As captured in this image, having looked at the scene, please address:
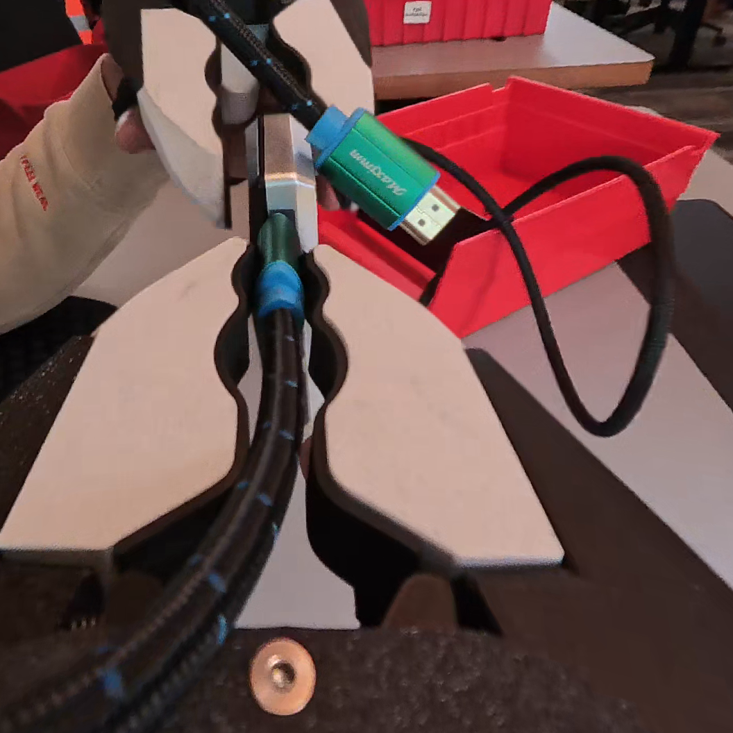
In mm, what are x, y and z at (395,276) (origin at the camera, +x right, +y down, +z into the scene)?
(20, -81, 483)

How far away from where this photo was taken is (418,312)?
10.6cm

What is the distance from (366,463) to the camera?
3.05 inches

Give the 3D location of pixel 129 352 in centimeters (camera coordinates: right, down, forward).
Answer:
(-3.9, -0.3, 8.7)

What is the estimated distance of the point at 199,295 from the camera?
3.99 inches

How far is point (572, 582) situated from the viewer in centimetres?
7.0

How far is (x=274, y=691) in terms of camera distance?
0.06 metres

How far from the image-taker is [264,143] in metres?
0.14

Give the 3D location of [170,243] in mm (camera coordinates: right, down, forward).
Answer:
(-202, -126, 531)

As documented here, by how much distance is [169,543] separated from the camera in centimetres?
6.7

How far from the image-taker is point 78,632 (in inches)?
2.11

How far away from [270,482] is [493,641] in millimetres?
30

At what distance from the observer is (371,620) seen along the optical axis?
0.29 meters
